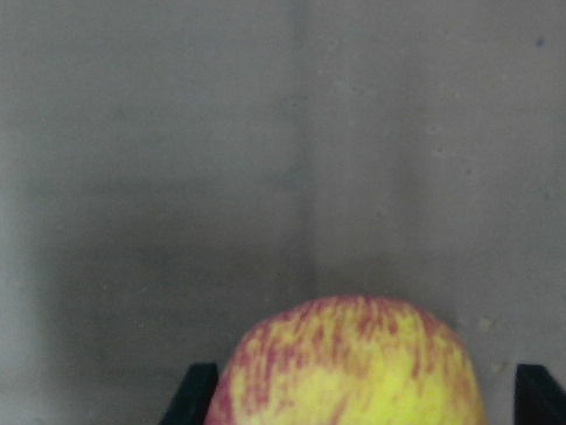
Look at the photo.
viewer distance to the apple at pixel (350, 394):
0.105 m
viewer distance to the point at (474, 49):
0.139 m
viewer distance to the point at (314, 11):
0.142 m
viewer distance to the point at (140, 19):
0.148 m
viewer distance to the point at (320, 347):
0.113 m
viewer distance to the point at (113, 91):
0.153 m
